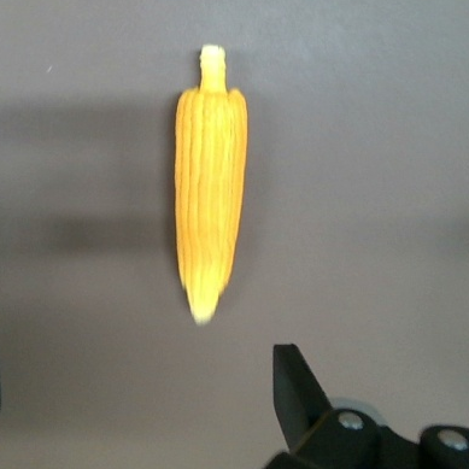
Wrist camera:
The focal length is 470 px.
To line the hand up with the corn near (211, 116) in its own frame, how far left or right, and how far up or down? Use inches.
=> 1.6 right; 3.4 up
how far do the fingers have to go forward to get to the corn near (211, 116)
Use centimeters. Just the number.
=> 14.5
